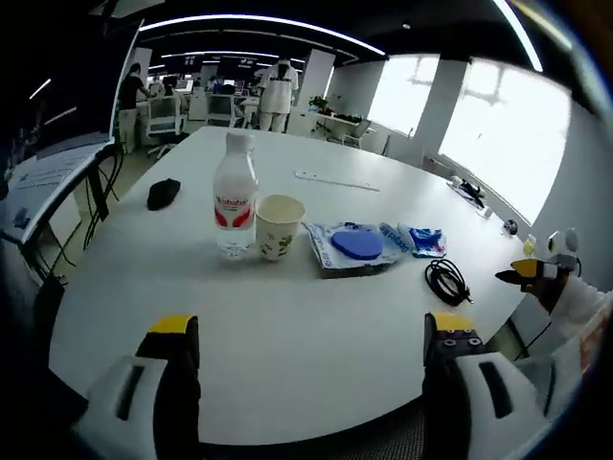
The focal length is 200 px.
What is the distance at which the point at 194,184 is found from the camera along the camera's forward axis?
0.416 metres

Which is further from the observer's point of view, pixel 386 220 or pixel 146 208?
pixel 386 220

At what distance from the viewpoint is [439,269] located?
1.225 feet

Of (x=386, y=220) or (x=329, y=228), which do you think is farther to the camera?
(x=386, y=220)

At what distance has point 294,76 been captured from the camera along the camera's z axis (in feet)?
7.178

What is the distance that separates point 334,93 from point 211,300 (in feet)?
23.519

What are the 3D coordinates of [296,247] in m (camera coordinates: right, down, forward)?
(-0.026, 0.032, 0.338)

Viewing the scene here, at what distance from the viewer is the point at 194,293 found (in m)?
0.218

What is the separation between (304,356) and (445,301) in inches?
11.58

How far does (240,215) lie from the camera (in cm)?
23.3

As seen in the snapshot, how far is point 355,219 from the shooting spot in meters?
0.464

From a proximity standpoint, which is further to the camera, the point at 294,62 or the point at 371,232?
the point at 294,62

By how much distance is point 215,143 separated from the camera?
686 millimetres

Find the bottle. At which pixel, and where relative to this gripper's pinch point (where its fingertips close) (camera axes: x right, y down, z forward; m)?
(234,196), offset (-0.086, -0.086, 0.091)

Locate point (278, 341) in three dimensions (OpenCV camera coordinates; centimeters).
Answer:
(-3.9, 13.0, 20.4)

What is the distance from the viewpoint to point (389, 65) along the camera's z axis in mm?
3245

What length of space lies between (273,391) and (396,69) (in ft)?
16.453

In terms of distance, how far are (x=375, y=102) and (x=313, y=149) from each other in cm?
419.6
